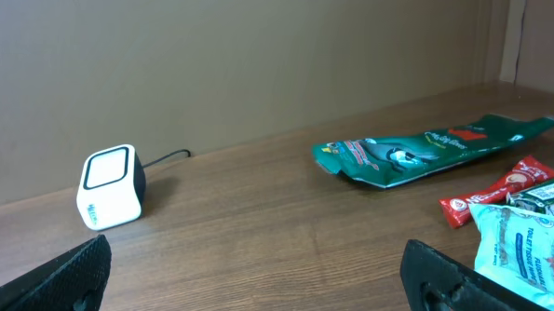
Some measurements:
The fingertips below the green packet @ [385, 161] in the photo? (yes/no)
yes
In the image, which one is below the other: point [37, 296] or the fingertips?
point [37, 296]
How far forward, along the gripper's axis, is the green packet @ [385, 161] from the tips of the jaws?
30.3 cm
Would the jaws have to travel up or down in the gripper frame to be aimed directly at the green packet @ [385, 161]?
down
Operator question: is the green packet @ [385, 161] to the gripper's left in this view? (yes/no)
no
